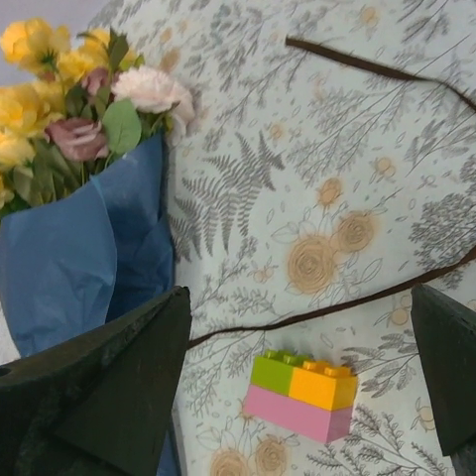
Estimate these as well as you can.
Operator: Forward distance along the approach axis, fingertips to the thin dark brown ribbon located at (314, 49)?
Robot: About 10.8 in.
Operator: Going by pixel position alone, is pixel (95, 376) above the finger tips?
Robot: No.
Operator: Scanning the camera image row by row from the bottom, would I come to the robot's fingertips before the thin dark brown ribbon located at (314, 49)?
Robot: Yes.
